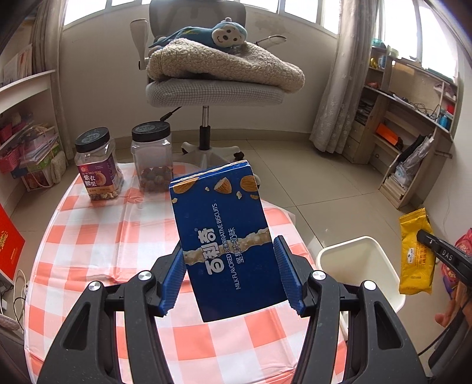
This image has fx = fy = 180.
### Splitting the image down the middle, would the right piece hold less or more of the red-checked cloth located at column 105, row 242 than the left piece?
Less.

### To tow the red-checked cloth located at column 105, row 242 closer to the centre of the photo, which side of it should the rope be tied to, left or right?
Right.

